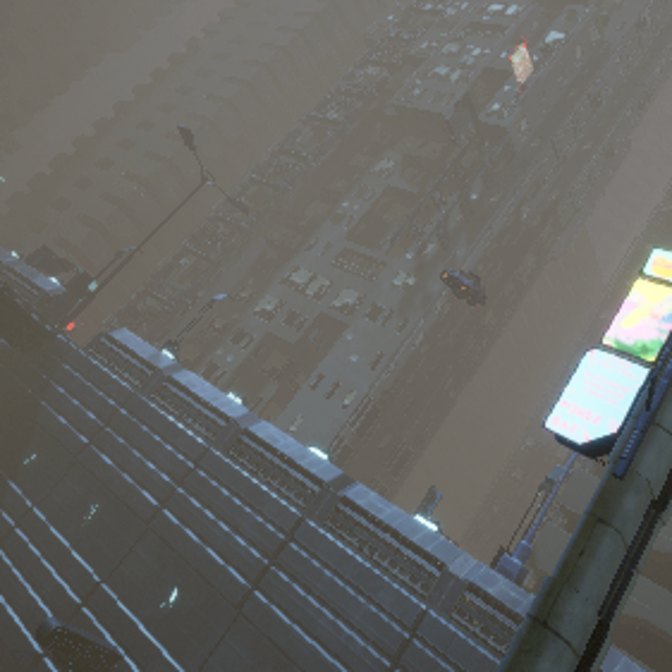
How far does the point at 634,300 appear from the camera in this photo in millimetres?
15119

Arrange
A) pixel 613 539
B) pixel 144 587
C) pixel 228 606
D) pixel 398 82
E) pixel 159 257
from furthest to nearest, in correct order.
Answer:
pixel 159 257 > pixel 398 82 > pixel 144 587 > pixel 228 606 > pixel 613 539

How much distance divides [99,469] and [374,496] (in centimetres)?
1290

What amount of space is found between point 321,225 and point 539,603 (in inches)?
2006

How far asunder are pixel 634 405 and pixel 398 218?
157 feet

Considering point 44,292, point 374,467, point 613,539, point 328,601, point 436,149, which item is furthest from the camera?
point 436,149

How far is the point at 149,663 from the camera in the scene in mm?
30300

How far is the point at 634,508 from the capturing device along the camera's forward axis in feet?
41.6

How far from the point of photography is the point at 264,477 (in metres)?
33.6

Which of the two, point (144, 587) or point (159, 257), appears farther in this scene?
point (159, 257)

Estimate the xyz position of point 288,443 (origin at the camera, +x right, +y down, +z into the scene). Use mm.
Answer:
(-1735, 4053, 33830)

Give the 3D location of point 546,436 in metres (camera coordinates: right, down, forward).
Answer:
(19.34, 8.53, 70.82)

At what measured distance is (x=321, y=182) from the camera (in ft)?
210

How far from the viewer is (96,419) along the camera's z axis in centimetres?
3847

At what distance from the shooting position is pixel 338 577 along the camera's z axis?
28916mm

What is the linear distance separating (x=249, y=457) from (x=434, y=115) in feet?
117

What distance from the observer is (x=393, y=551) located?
29.0m

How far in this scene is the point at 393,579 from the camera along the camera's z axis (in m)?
28.2

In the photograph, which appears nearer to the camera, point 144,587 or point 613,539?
point 613,539

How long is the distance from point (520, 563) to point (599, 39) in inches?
1888

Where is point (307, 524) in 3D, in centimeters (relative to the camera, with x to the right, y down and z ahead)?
(-80, 646, 3033)

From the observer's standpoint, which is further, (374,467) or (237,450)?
(374,467)

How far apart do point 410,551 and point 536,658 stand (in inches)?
656
